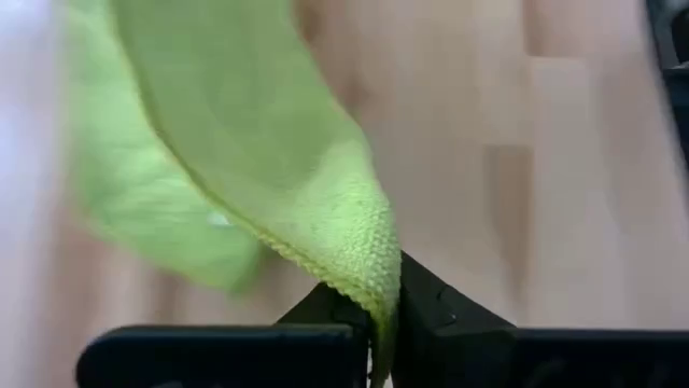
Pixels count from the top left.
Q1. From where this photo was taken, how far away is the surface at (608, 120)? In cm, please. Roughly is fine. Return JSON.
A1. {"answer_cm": 23}

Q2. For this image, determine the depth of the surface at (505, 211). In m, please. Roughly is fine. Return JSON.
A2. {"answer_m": 0.21}

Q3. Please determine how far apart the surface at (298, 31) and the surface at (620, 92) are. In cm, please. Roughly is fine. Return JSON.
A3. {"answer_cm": 22}

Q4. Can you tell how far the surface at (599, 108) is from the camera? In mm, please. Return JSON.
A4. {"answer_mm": 229}

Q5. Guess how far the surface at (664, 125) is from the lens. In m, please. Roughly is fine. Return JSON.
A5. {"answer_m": 0.23}

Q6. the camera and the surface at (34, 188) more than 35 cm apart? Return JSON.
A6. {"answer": false}

